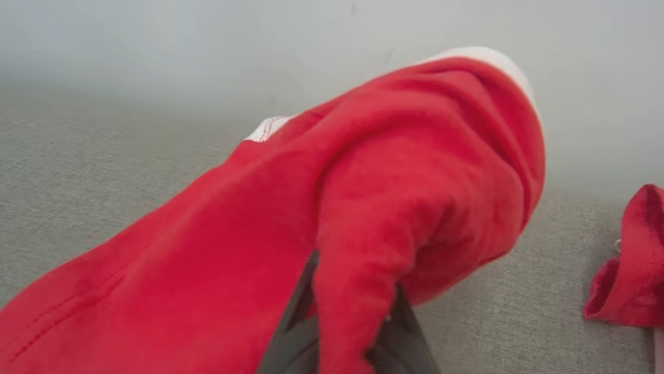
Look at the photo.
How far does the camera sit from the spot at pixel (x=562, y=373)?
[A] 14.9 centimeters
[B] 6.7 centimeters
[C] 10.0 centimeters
A
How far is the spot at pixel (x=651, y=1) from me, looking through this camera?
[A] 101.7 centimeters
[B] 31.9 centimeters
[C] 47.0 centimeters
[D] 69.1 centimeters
B
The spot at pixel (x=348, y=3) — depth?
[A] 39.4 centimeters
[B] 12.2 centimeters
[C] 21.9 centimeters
A
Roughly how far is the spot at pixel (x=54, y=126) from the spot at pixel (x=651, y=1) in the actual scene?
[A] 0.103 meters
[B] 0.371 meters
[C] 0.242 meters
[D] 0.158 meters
B
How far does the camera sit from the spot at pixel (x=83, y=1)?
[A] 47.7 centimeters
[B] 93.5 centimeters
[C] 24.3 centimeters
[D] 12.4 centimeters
A
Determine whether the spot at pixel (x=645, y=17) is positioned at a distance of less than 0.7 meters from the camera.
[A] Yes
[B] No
A
